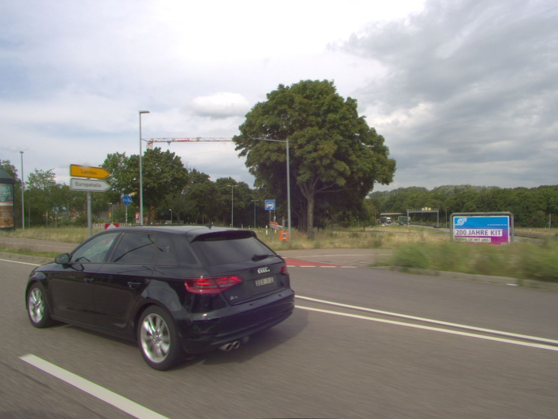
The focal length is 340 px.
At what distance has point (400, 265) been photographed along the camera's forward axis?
1030 cm

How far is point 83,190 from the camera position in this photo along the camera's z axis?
40.8ft

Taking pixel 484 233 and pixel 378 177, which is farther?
pixel 484 233

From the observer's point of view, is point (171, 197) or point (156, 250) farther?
point (171, 197)

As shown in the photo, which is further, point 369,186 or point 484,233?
point 484,233

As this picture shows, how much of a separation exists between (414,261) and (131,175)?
5321 centimetres

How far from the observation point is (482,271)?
8799 millimetres

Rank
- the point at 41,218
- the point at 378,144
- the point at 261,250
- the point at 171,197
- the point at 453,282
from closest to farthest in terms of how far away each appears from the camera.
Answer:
1. the point at 261,250
2. the point at 453,282
3. the point at 378,144
4. the point at 41,218
5. the point at 171,197

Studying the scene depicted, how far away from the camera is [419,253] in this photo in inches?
403

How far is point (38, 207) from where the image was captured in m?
53.6

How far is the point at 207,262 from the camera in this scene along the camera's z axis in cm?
353

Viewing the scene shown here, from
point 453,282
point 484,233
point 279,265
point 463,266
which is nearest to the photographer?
point 279,265

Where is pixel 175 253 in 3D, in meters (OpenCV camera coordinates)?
(-1.22, 0.51, 4.14)

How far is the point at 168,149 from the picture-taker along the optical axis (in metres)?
62.1

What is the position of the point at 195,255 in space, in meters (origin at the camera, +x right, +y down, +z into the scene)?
(-1.11, 0.59, 4.61)

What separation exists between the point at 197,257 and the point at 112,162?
56508 millimetres

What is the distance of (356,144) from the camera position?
24582 mm

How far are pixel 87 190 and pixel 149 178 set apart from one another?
47.3m

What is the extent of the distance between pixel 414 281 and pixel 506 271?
251 cm

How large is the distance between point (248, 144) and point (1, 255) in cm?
1913

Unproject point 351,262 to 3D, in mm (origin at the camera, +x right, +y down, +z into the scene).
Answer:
(2791, 1940, 13033)

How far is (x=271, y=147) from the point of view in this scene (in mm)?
24658

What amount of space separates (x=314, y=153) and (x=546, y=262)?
16.3 metres
